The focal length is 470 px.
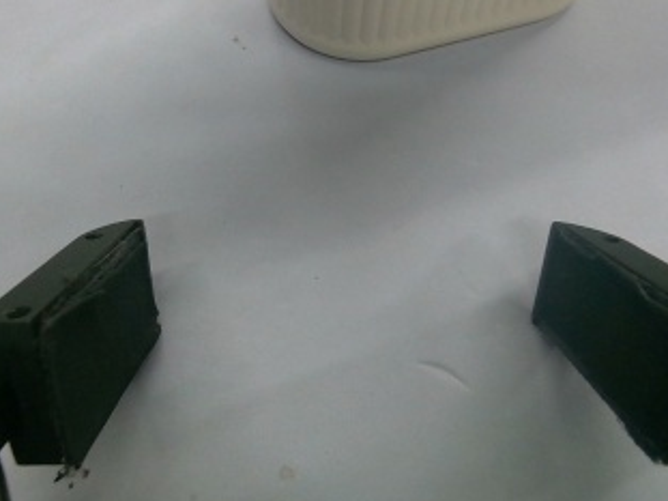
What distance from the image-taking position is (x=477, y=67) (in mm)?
134

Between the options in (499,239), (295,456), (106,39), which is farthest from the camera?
(106,39)

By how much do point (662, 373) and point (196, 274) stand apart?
8.7 cm

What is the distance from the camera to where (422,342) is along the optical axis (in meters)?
0.100

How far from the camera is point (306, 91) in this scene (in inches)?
5.02

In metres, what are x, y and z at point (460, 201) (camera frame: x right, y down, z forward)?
(0.031, -0.012, 0.115)

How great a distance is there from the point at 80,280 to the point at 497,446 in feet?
0.267

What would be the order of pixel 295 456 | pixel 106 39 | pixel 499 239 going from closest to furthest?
pixel 295 456
pixel 499 239
pixel 106 39

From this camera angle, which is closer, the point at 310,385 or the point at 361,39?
the point at 310,385

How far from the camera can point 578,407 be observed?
0.316 feet

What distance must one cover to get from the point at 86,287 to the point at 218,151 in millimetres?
59

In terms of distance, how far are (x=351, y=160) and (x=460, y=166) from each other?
0.028m

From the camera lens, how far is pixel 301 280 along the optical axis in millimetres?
105

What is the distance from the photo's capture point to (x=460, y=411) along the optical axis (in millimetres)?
95

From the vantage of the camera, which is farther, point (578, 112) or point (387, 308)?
point (578, 112)

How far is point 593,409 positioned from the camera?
96 millimetres

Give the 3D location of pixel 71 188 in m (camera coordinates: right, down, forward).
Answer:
(-0.064, -0.015, 0.112)

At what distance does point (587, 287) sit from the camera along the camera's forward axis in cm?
8.2

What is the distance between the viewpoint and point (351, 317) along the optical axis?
0.334 ft

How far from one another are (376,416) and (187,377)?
0.129 feet

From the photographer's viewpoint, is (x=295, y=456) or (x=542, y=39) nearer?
(x=295, y=456)

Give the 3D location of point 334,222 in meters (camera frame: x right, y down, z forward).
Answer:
(0.000, -0.007, 0.111)

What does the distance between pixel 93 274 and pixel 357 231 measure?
0.194ft
